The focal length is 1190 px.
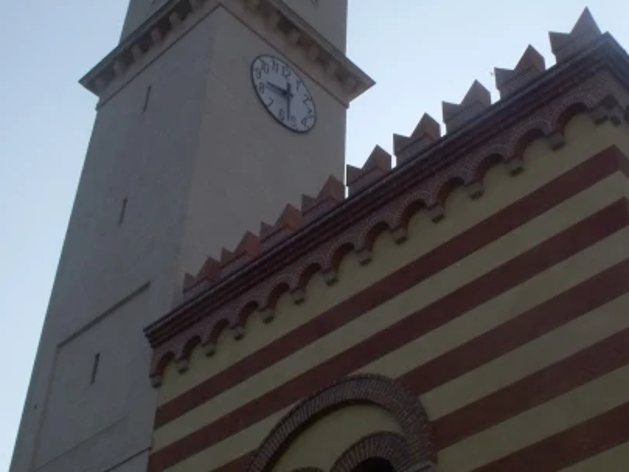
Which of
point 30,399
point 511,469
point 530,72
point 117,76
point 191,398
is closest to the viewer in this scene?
point 511,469

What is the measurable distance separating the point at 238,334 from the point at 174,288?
2.14 metres

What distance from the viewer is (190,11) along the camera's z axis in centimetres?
2098

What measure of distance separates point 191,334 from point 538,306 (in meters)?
5.59

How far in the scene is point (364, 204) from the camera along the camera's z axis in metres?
13.7

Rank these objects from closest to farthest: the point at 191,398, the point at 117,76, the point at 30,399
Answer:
the point at 191,398
the point at 30,399
the point at 117,76

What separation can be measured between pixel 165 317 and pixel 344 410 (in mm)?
3937

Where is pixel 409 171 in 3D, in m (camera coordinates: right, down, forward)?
(1.05, -0.72, 13.23)

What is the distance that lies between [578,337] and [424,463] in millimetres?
1876

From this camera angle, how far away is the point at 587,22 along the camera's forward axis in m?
12.4

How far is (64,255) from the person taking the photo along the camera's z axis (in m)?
19.7

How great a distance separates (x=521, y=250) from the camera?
11.8 metres

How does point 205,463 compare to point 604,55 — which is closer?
point 604,55

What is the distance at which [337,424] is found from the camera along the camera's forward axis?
1273 centimetres

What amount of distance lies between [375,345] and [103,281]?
6749 mm

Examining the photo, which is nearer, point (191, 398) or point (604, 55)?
point (604, 55)

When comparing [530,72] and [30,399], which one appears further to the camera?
[30,399]

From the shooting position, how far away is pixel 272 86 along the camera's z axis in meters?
20.5

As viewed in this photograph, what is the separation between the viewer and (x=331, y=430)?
41.9 ft

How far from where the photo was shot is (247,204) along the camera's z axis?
18458 mm

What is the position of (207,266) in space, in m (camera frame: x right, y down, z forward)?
(-1.44, 0.41, 16.00)

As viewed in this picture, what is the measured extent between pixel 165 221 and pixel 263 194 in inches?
73.2

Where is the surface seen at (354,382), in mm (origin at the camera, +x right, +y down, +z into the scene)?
(423, 1541, 12612)
